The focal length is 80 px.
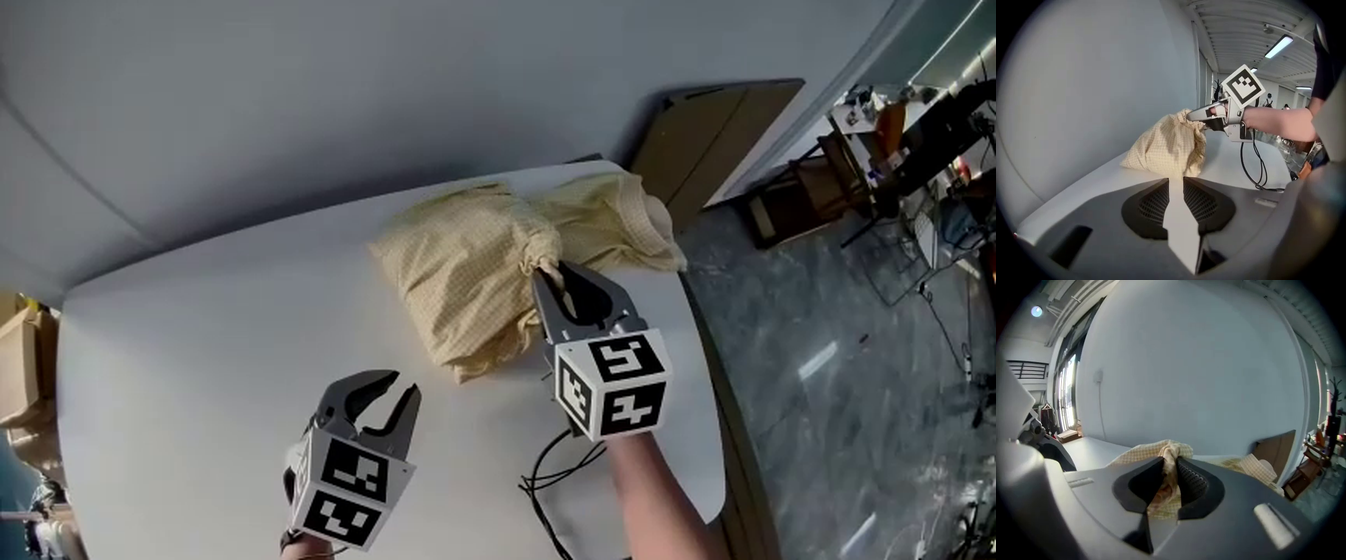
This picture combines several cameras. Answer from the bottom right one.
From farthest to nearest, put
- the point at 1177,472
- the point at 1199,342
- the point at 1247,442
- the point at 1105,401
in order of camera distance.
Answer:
the point at 1105,401 > the point at 1247,442 > the point at 1199,342 > the point at 1177,472

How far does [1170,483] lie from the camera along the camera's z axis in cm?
9.8

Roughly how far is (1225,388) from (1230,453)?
0.381 m

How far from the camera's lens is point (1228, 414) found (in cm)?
38.5

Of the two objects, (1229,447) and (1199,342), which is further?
(1229,447)

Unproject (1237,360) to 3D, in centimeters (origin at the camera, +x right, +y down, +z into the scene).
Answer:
(36.9, -32.8, 31.6)

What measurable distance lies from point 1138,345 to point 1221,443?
0.778 m

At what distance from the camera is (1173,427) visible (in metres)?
0.444

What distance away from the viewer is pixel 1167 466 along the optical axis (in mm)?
99

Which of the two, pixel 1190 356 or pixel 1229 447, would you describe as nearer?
pixel 1190 356

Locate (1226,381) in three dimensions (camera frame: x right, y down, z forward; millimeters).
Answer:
(290, -201, 354)

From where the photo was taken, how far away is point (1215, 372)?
14.01 inches

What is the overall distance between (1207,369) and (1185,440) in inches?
15.49

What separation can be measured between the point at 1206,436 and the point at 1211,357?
1.393 ft

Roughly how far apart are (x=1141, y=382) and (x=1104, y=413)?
373 millimetres

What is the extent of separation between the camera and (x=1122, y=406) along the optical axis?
478 millimetres

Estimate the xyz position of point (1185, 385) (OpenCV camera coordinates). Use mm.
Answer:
(75, -174, 394)

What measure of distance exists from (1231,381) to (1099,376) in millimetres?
888

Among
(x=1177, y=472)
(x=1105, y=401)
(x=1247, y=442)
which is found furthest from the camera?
(x=1105, y=401)

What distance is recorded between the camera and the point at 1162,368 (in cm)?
39.6

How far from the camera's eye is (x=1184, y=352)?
1.180ft

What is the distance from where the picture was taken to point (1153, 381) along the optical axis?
416mm

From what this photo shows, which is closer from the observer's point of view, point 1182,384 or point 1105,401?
point 1182,384
